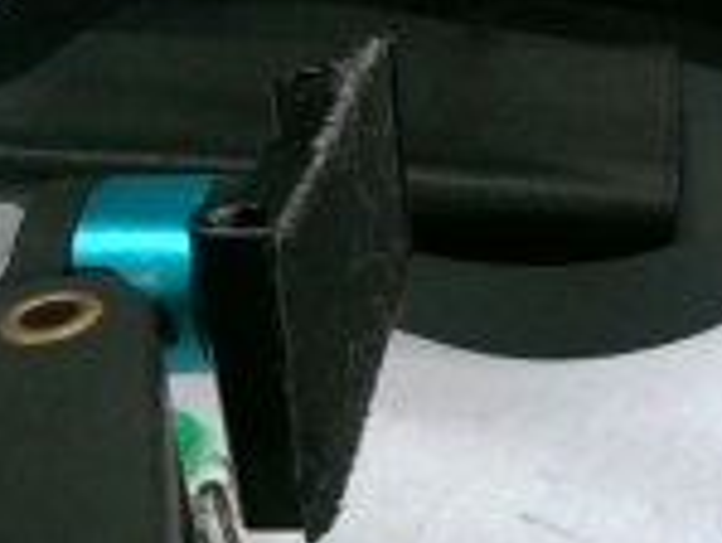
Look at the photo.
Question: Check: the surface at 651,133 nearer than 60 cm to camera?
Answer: yes

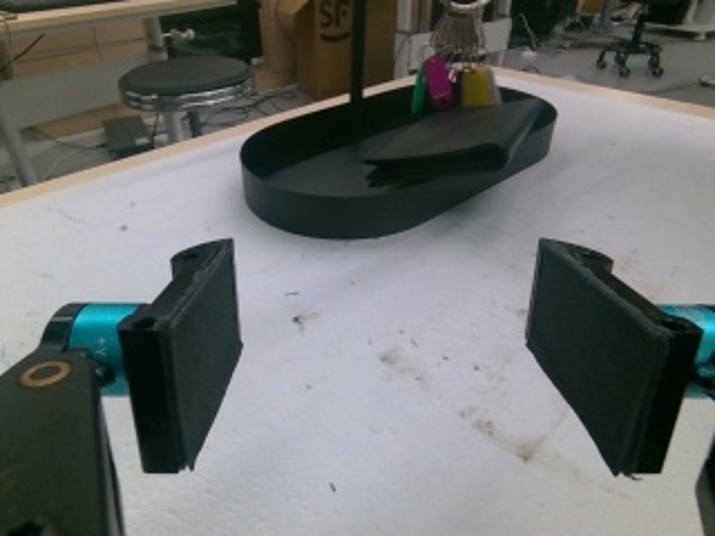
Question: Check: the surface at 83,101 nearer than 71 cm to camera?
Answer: no

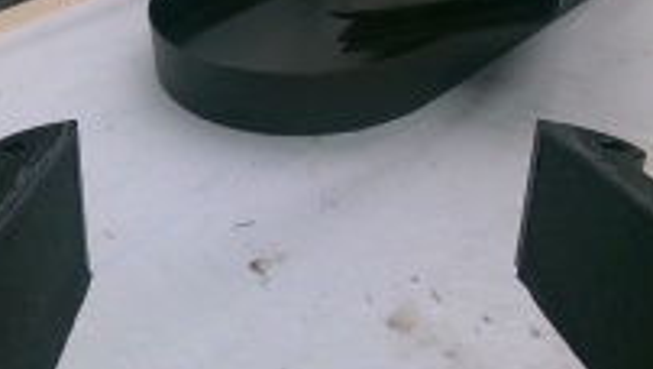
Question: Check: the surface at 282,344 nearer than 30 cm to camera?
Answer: yes

